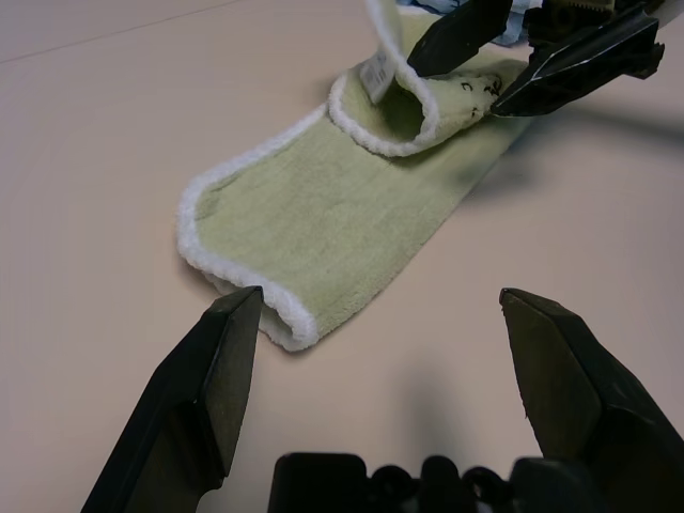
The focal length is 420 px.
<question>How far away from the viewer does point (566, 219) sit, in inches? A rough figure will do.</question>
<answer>The distance from the camera to point (566, 219) is 10 in.</answer>
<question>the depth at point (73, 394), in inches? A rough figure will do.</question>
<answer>Point (73, 394) appears at a camera distance of 6 in.</answer>
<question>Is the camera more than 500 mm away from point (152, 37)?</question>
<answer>No</answer>
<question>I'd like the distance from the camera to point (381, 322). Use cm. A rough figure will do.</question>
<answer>The distance between the lens and point (381, 322) is 19 cm.</answer>
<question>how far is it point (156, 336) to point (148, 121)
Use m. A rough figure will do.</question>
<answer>The distance from point (156, 336) to point (148, 121) is 0.17 m.</answer>
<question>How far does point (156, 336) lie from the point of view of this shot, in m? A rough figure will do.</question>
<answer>Point (156, 336) has a depth from the camera of 0.18 m.</answer>
